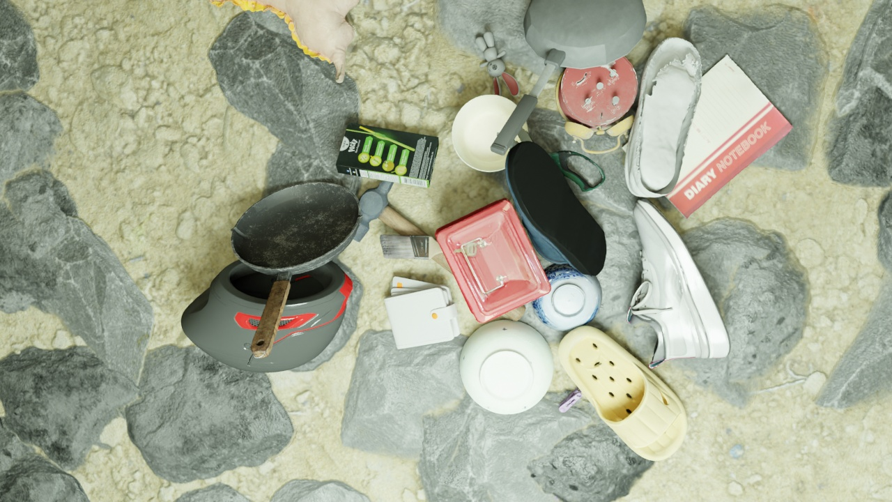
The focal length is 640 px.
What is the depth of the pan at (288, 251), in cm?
93.1
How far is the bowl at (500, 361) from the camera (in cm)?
101.4
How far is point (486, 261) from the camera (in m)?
0.91
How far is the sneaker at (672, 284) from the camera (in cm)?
97.3
